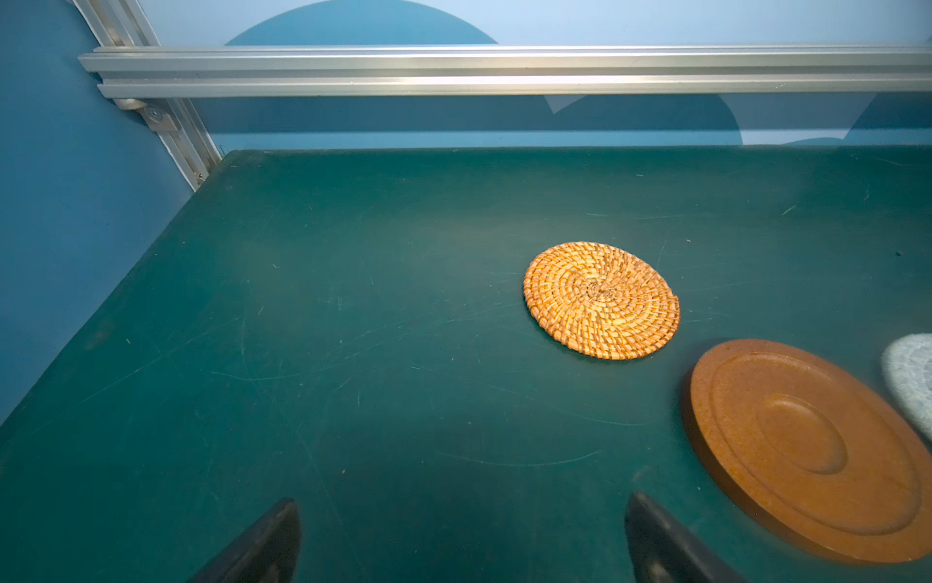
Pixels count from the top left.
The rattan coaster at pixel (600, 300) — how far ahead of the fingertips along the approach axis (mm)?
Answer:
149 mm
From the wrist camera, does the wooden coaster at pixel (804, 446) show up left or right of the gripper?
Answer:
right
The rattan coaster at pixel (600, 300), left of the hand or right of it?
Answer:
right
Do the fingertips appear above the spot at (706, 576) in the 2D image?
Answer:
yes
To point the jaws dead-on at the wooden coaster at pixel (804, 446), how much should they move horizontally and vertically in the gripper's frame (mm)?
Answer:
right: 180 mm; down: 40 mm
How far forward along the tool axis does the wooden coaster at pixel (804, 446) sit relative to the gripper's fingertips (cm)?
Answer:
5.9 cm
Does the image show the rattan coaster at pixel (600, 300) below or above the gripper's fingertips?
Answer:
above
